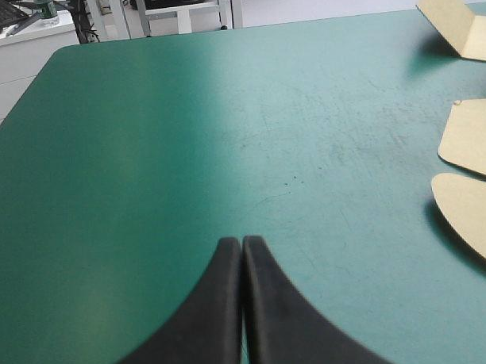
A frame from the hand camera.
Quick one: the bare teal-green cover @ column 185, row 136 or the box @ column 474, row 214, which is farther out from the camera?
The bare teal-green cover is further away.
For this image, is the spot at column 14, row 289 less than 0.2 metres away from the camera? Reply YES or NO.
NO
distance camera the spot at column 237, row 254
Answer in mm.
Close to 104 millimetres.
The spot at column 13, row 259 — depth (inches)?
Close to 13.6 inches.
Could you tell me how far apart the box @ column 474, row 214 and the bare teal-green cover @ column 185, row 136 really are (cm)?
I get 30.6 centimetres.
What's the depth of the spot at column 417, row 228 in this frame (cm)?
Around 33.8 centimetres.
